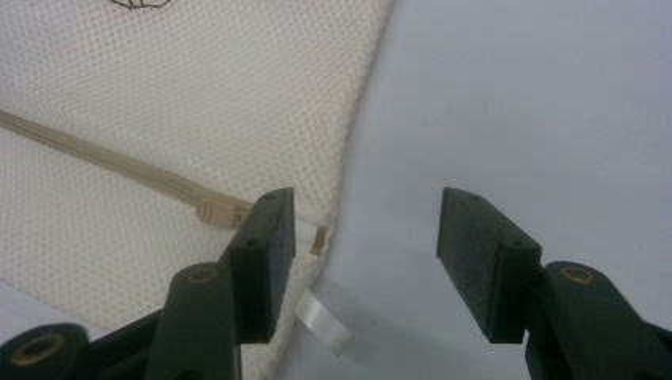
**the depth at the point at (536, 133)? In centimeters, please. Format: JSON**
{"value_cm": 16.2}

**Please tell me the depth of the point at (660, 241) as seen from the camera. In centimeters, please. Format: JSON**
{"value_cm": 14.8}

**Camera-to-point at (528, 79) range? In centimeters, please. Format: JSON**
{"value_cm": 16.6}

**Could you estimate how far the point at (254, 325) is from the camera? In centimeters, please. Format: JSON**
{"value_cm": 7.4}

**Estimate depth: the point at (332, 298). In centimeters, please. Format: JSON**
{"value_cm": 16.0}

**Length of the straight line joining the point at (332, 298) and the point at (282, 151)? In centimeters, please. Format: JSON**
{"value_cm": 7.4}

